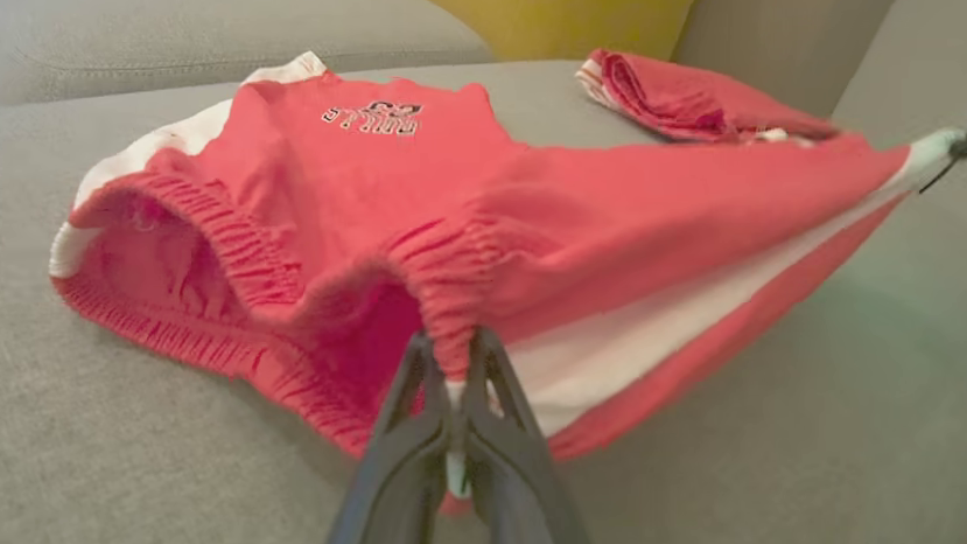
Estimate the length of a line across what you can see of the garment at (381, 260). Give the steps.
Physical size ≈ 21.2 cm
Opposite edges: (69, 218), (778, 314)
Size in pixels = √((778 - 69)² + (314 - 218)²) = 715 px
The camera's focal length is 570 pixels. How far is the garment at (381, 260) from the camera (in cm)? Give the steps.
Depth = focal length × physical size / size in pixels = 570 × 21.2 / 715 = 16.9 cm
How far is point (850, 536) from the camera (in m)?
0.206
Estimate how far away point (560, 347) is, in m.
0.125
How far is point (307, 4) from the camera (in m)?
0.641
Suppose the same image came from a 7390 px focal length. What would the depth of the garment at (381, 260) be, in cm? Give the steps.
Depth = focal length × physical size / size in pixels = 7390 × 21.2 / 715 = 219.1 cm
